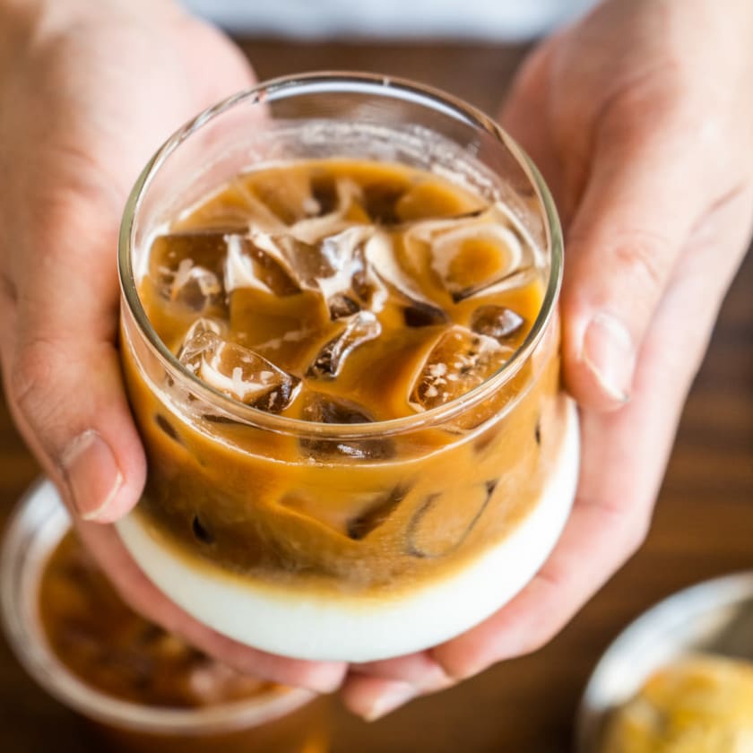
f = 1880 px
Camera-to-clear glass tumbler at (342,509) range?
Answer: Its depth is about 0.336 m.
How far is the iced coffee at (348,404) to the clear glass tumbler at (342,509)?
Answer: The distance is about 0.019 m.
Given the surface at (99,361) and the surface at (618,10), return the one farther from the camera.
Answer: Looks like the surface at (618,10).
